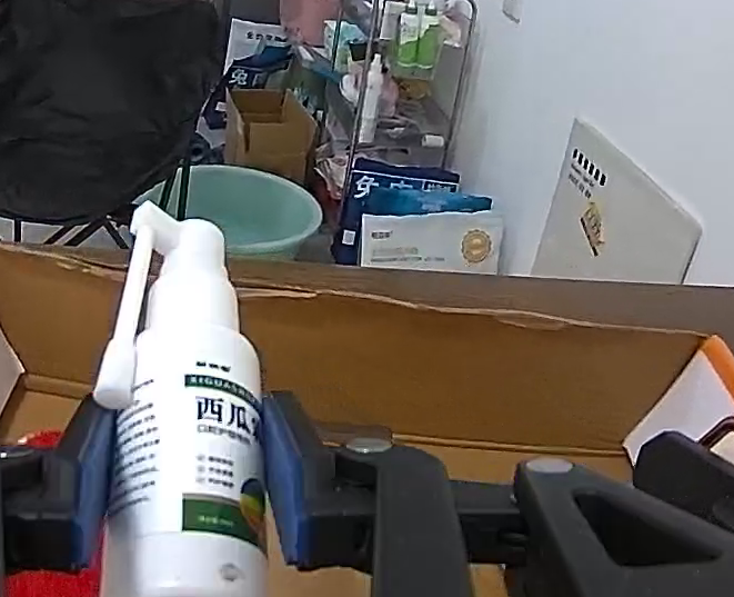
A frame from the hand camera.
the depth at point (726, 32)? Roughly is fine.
105 cm
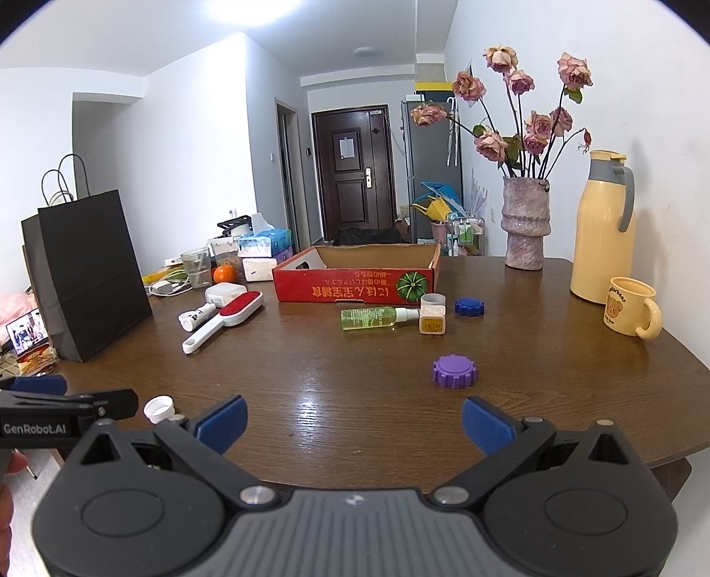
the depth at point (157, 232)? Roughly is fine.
318 cm
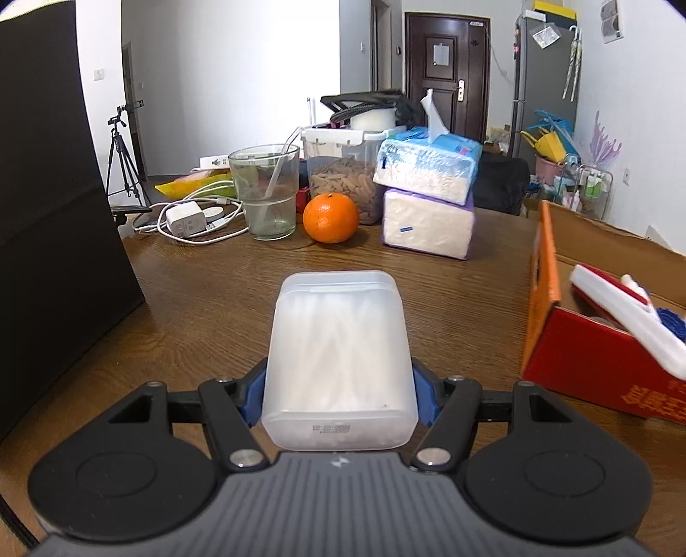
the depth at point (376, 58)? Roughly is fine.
295 cm
